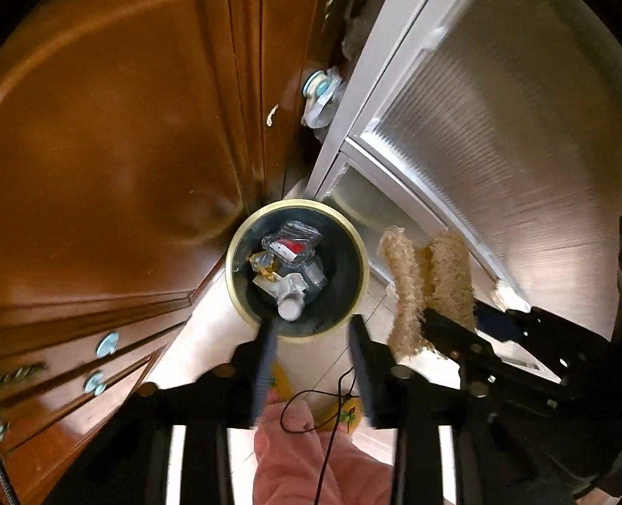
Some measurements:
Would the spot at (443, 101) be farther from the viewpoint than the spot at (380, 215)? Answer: no
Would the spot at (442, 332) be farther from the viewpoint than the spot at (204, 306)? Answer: no
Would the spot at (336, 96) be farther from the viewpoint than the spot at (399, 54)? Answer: yes
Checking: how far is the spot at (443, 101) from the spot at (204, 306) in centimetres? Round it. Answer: 62
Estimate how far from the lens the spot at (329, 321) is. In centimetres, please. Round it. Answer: 44
